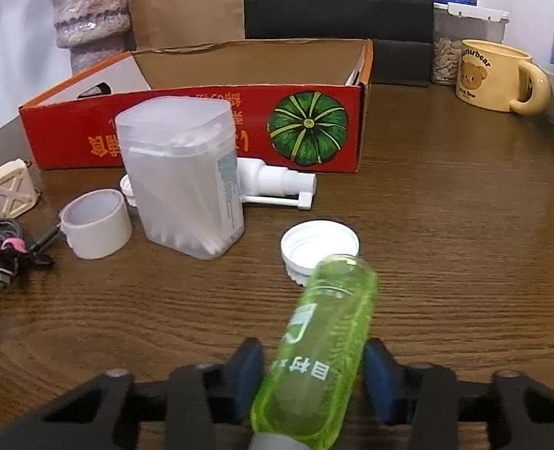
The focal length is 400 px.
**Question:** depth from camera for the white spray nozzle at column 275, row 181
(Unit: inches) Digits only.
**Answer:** 10.4

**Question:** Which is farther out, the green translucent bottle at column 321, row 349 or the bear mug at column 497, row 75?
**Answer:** bear mug

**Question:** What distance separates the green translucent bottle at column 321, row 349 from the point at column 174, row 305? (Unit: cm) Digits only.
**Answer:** 9.6

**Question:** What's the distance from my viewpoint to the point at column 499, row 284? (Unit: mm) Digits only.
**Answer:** 197

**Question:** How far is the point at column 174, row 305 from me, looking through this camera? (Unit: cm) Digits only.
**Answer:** 20.3

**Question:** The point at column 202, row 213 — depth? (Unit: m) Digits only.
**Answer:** 0.216

